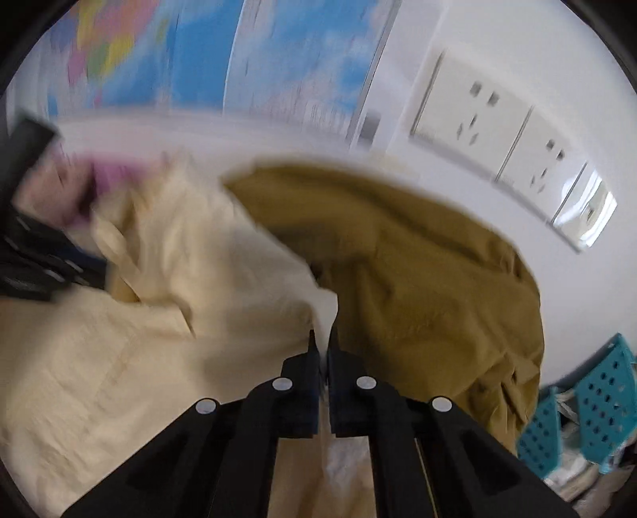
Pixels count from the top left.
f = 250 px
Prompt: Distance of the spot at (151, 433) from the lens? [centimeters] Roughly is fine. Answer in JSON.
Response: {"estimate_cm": 11}

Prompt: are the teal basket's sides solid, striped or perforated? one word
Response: Perforated

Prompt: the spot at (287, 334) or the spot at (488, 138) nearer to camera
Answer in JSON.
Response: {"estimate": "spot at (287, 334)"}

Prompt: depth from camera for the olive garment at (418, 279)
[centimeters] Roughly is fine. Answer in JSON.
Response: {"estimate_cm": 18}

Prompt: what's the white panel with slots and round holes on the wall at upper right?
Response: It's a set of electrical outlets and switches.

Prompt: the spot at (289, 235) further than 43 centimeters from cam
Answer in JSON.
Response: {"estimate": false}

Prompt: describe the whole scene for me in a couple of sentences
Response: A black gripper is at a pile of cloth, with a cream piece on the left and an olive-brown one behind it. A colorful map and a white socket panel are on the wall, and a teal basket holding some items sits at the right. Another black device is partly visible at the left edge.

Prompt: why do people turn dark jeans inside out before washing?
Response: It helps reduce fading and wear on the outer side of the fabric.

